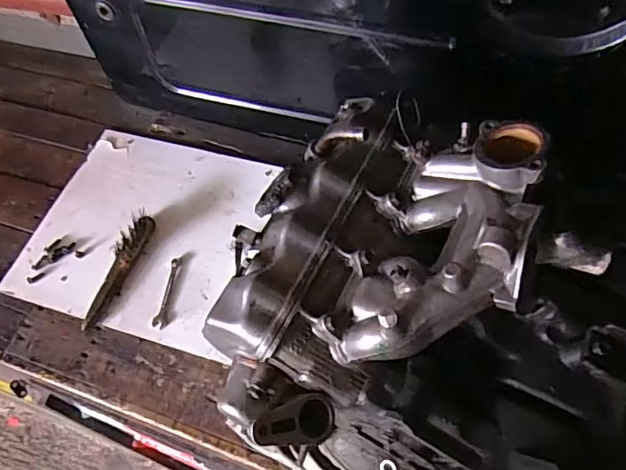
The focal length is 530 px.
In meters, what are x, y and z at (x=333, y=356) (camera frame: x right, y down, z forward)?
(0.018, 0.107, 0.468)

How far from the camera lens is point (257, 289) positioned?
47.5cm

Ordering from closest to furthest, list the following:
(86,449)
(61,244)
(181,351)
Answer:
(181,351) < (61,244) < (86,449)

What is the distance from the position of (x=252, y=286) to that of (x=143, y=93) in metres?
0.663

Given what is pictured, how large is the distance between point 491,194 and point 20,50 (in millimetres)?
1100

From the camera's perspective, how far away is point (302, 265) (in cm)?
48.9

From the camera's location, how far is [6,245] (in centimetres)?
86.3

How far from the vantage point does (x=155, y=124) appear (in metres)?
1.002

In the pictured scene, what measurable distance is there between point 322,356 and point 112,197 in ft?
1.946

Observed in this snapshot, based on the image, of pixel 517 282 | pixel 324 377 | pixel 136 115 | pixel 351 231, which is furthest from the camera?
pixel 136 115

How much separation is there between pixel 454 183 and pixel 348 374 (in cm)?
20.4

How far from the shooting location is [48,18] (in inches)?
40.21

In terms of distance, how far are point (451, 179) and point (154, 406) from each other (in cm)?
51.1

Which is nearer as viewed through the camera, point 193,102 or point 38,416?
point 193,102

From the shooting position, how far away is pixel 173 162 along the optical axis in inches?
37.52

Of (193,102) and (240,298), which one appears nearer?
(240,298)

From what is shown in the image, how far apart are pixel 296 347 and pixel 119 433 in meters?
0.609

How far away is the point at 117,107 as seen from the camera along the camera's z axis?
3.334 ft

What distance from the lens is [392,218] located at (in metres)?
0.531

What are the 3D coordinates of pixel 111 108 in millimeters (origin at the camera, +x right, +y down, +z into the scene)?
(-394, -247, 1015)

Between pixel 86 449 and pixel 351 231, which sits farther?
pixel 86 449

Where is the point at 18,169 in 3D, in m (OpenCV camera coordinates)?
(-0.552, -0.124, 0.967)

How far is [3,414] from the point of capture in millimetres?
1363
